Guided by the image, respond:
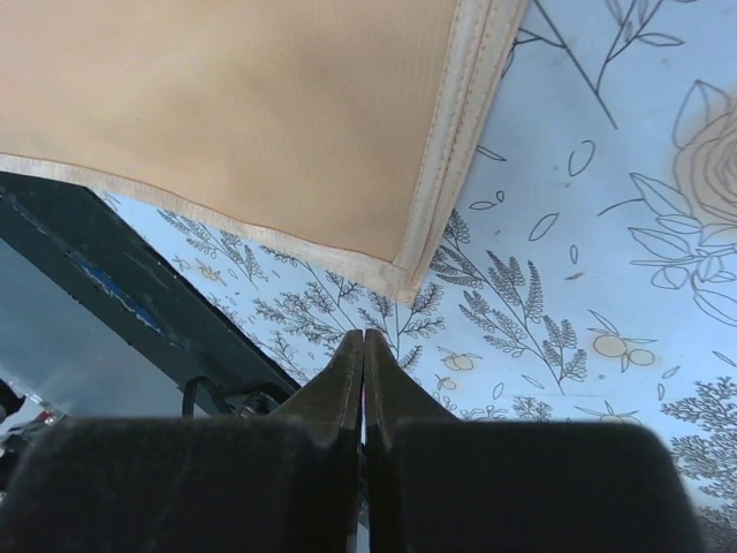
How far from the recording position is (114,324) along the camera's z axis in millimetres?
322

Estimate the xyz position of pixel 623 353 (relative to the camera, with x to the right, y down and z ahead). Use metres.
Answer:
(0.091, 0.025, 0.160)

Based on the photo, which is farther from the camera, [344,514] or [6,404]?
[6,404]

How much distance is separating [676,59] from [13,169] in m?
0.262

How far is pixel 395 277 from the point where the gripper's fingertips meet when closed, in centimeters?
3.7

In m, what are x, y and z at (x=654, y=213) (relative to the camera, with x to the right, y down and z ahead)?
(0.078, -0.019, 0.123)

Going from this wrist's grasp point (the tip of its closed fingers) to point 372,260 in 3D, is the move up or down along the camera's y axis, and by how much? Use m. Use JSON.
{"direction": "up", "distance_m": 0.027}

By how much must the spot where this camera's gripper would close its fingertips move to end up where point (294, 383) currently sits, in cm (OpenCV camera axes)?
(-4.4, 4.3, 12.9)

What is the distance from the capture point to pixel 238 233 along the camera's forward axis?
19.6 cm

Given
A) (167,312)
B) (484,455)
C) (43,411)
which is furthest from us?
(43,411)

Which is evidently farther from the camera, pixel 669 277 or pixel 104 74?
pixel 104 74

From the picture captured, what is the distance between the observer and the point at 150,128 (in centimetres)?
17.5

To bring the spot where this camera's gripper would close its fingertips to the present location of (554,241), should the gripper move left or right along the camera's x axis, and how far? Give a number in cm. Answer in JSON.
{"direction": "right", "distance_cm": 5.9}

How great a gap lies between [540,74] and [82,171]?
0.659 ft

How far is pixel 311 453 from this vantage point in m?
0.041

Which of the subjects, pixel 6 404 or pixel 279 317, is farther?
pixel 6 404

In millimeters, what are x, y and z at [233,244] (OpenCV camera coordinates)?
(-62, -17, 205)

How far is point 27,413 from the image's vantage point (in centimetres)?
80.8

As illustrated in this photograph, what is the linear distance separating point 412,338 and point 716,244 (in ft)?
0.376

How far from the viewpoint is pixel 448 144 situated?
0.433 feet

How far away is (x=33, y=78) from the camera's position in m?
0.181

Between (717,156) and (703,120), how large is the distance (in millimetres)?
10

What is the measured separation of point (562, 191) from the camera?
129mm

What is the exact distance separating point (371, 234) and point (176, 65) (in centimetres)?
8.7

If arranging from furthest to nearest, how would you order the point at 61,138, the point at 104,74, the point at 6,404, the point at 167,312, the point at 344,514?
1. the point at 6,404
2. the point at 167,312
3. the point at 61,138
4. the point at 104,74
5. the point at 344,514

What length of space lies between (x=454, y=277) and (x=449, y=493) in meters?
0.140

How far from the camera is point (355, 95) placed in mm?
133
